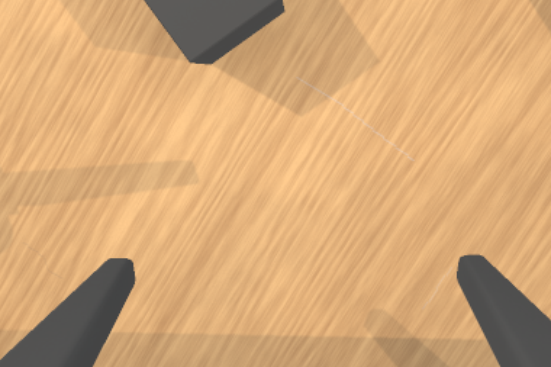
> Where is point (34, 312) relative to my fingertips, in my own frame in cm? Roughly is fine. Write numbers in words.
Left by twelve centimetres; down by seven centimetres; forward by six centimetres
